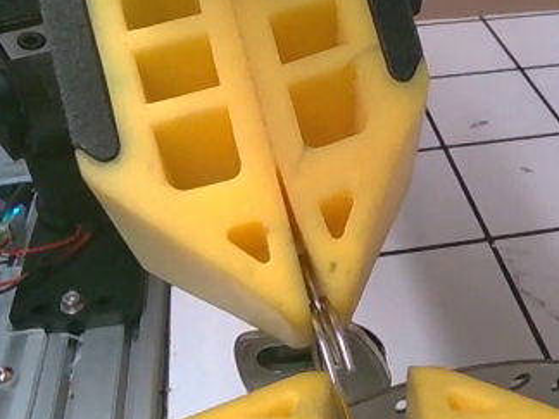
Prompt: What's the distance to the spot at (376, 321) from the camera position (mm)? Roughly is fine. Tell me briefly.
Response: Maybe 384 millimetres.

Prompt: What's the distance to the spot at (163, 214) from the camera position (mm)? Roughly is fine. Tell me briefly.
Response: Maybe 93 millimetres.

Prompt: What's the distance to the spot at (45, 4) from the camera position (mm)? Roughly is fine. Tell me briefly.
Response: Maybe 96 millimetres.

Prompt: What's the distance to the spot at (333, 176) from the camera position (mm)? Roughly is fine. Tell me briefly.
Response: Maybe 94 millimetres.

